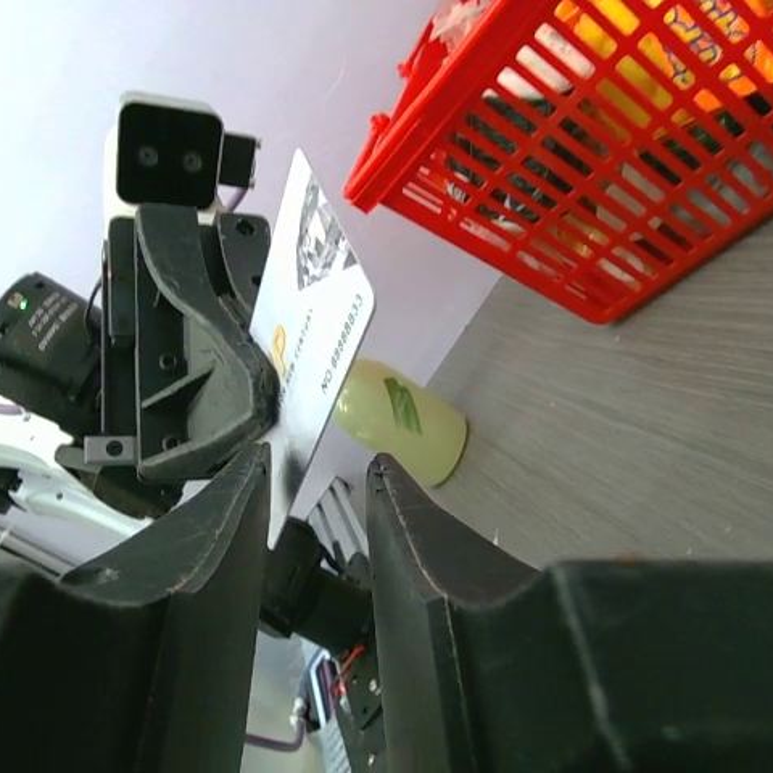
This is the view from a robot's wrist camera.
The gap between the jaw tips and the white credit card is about 3.8 cm.
